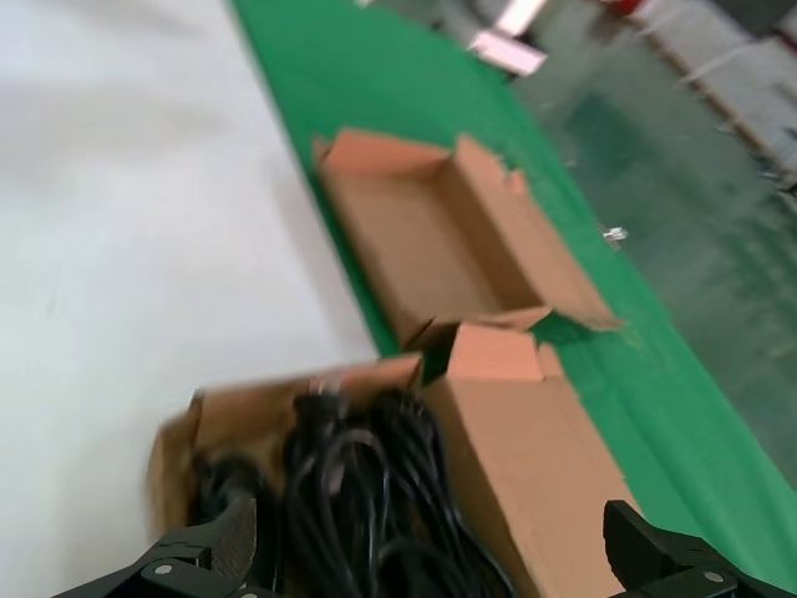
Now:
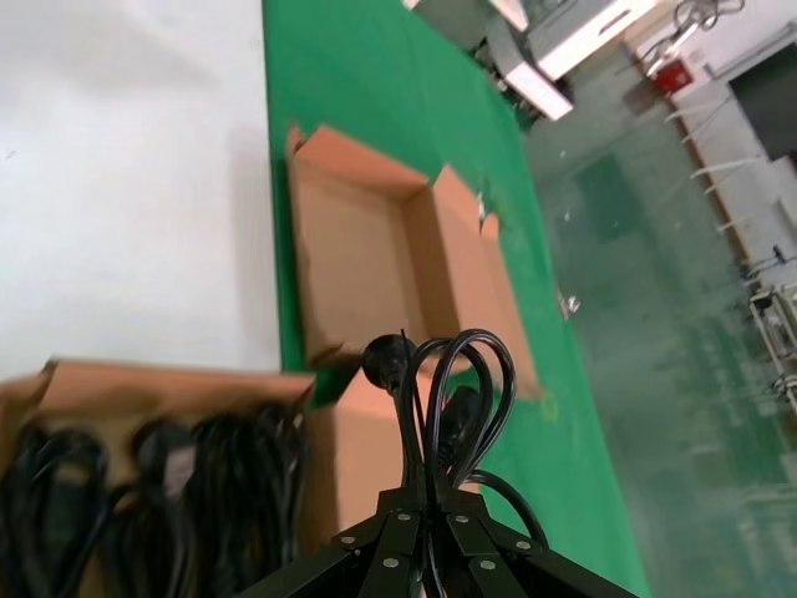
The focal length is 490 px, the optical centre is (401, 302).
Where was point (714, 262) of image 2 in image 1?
[731, 163]
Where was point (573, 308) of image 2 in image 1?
[621, 238]
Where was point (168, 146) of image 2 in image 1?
[214, 188]
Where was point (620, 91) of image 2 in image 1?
[582, 27]
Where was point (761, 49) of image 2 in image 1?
out of view
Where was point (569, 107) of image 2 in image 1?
[542, 57]
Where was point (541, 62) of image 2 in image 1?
[500, 22]
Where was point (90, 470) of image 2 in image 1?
[254, 488]
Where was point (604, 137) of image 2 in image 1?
[582, 76]
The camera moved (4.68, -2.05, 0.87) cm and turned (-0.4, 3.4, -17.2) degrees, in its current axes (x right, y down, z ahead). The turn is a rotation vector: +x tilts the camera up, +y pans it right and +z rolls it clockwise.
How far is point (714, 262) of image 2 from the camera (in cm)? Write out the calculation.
Same point in image 1: (731, 163)
Lens distortion: small
Corrected for the turn = (731, 163) rotated by (0.4, -3.4, 17.2) degrees = (716, 261)
Parallax in x = 716 - 714 = 2 px, too small to triangulate
Depth: about 573.3 cm
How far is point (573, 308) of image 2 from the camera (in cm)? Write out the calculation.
Same point in image 1: (621, 238)
Lens distortion: small
Corrected for the turn = (621, 238) rotated by (0.4, -3.4, 17.2) degrees = (597, 298)
Parallax in x = 597 - 573 = 24 px
Pixels from centre = 597 - 401 = 196 px
Depth = (focal length * move right - pixels from centre * move ahead) / parallax = (490 * 4.68 - 196 * 0.87) / 24 = (2293.2 - 170.52) / 24 = 2122.68 / 24 = 88.4 cm
